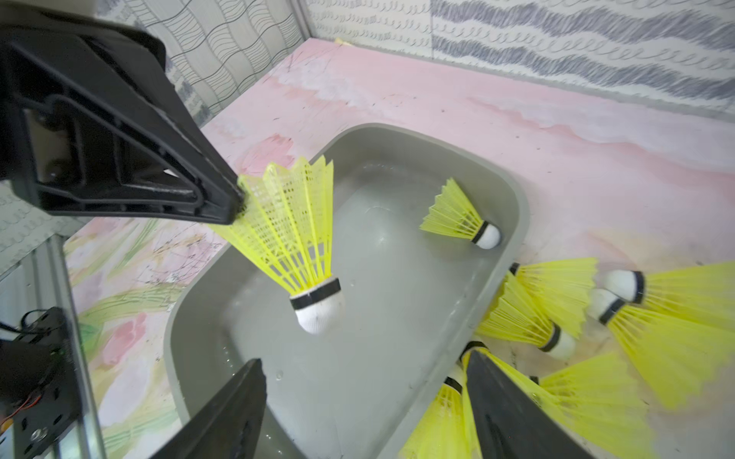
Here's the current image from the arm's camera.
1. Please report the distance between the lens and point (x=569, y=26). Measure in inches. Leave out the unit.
13.9
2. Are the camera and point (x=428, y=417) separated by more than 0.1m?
Yes.
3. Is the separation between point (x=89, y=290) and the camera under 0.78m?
Yes.
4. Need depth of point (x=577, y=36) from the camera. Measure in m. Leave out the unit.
0.354
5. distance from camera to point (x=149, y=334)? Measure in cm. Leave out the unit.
34.4
